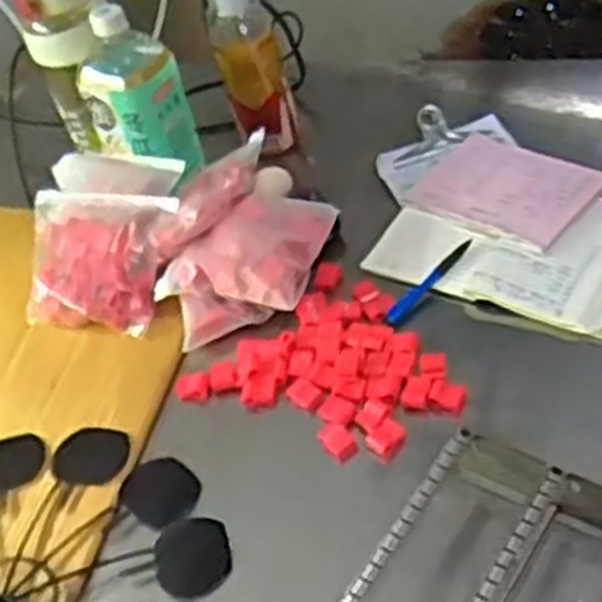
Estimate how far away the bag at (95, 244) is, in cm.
90.4
